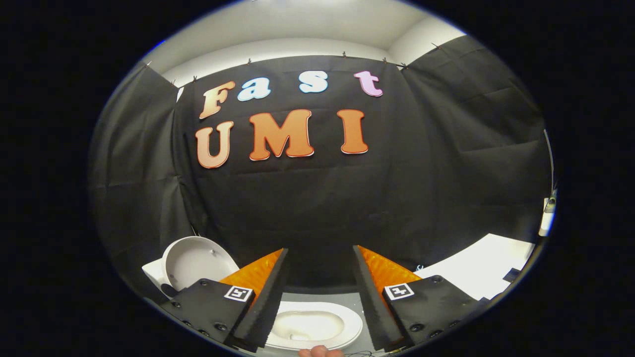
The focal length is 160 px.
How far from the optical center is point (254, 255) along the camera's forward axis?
41.87 inches

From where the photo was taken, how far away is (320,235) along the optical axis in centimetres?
104.4

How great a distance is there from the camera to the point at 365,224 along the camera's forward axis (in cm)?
104.1

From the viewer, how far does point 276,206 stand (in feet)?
3.335

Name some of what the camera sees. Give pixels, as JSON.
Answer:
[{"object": "white toilet bowl", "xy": [347, 322]}, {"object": "rounded white lid", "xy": [196, 263]}]

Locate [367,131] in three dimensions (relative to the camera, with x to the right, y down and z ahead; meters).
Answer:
(0.309, -0.387, 1.001)

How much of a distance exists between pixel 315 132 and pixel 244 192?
0.661 meters

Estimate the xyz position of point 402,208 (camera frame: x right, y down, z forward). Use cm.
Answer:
(57.9, 21.8, 103.3)

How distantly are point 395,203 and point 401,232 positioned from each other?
0.925ft

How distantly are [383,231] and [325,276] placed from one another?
63.8 cm

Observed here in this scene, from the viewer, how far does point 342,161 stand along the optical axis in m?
1.007

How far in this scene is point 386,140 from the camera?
100.8 centimetres

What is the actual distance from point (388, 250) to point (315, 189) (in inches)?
30.93

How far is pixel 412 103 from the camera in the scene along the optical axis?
3.241 ft

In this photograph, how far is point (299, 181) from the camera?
3.304 ft
